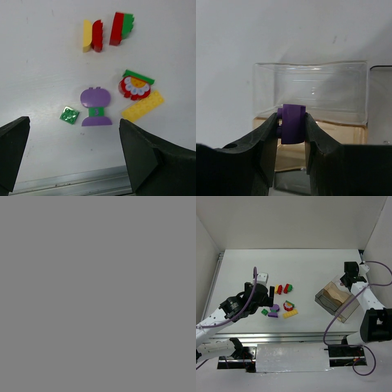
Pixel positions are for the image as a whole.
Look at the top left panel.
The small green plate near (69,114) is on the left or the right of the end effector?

It's left for the small green plate near (69,114).

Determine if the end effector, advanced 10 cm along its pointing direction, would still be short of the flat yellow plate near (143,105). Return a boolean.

true

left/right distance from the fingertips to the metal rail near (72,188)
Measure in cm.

Around 1.2 cm left.

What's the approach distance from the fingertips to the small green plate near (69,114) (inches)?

4.9 in or so.

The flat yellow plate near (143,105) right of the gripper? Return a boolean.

true

